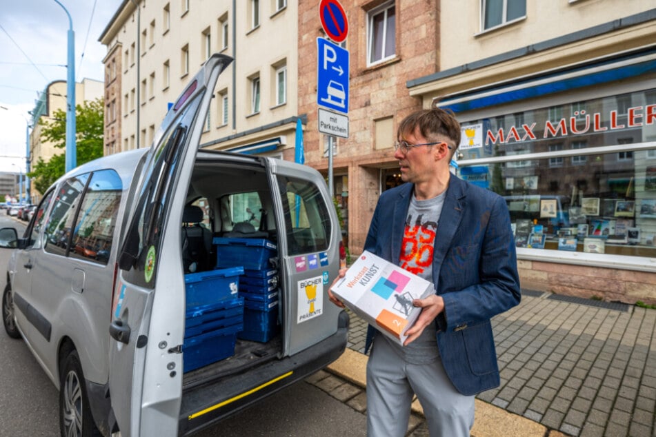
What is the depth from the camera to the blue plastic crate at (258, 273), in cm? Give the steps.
Edge pixels: (243, 274), (277, 273)
Physical span across the line of sight ≈ 27.3 cm
Apparent span = √((277 − 243)² + (274 − 273)²) = 34 px
Focal length ≈ 380 px
Depth = focal length × physical span ÷ apparent span = 380 × 27.3 ÷ 34 = 305.1 cm
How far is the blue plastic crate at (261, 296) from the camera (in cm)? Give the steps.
Edge pixels: (240, 295), (278, 293)
Physical span across the line of sight ≈ 30.5 cm
Apparent span = √((278 − 240)² + (295 − 293)²) = 38 px
Depth = focal length × physical span ÷ apparent span = 380 × 30.5 ÷ 38 = 305.0 cm
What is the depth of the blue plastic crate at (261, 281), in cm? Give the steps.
Edge pixels: (239, 280), (278, 280)
Physical span across the line of sight ≈ 31.6 cm
Apparent span = 278 − 239 = 39 px
Depth = focal length × physical span ÷ apparent span = 380 × 31.6 ÷ 39 = 307.9 cm
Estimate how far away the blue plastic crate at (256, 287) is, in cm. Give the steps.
Edge pixels: (239, 284), (278, 290)
Physical span across the line of sight ≈ 32.2 cm
Apparent span = √((278 − 239)² + (290 − 284)²) = 39 px
Depth = focal length × physical span ÷ apparent span = 380 × 32.2 ÷ 39 = 313.7 cm
